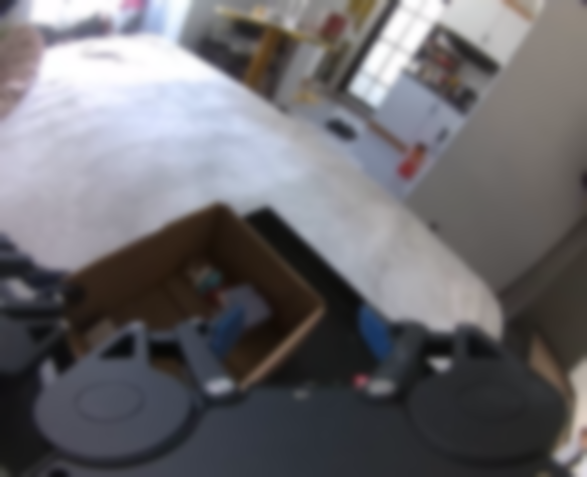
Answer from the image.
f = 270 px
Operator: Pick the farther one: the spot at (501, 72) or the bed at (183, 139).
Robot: The spot at (501, 72)
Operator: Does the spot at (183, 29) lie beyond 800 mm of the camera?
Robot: Yes
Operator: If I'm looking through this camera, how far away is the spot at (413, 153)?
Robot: Approximately 1870 mm
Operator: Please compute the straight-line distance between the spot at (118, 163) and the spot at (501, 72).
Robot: Approximately 1548 mm
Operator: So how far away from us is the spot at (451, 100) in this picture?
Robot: Approximately 2053 mm
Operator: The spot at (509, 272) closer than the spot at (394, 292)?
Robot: No
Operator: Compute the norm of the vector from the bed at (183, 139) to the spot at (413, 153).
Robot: Approximately 1832 mm
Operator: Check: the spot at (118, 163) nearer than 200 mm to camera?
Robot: No
